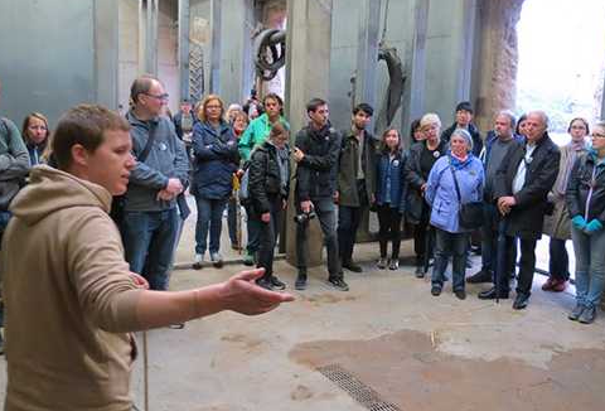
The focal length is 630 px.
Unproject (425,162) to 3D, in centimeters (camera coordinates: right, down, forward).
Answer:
(117, -41, 595)

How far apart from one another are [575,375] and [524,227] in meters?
1.47

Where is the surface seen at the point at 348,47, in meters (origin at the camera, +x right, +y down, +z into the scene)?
(0.65, -2.23, 8.89)

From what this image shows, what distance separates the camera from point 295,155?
213 inches

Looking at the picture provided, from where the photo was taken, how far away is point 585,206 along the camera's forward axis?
483cm

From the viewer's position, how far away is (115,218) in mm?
3932

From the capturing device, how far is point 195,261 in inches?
234

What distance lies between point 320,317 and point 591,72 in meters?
4.37

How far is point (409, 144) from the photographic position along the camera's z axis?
6.70 metres

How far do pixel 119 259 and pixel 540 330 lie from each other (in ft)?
13.0

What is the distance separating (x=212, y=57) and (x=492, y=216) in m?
7.14

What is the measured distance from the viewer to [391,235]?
21.2 feet

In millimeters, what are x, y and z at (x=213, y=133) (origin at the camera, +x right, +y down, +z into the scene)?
(-804, -658, 5774)

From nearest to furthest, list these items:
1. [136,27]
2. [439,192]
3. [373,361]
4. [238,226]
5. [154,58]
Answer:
[373,361] → [439,192] → [238,226] → [154,58] → [136,27]

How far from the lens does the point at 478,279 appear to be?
5.85m

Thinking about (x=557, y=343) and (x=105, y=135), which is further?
(x=557, y=343)

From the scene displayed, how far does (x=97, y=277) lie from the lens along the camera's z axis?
129 centimetres

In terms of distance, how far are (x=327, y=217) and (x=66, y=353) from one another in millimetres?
4226

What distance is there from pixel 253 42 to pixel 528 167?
659 cm

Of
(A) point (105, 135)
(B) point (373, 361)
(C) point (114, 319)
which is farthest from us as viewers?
(B) point (373, 361)

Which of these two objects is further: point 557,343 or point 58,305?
point 557,343

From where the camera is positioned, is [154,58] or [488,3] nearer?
[488,3]

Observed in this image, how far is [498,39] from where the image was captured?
724 cm
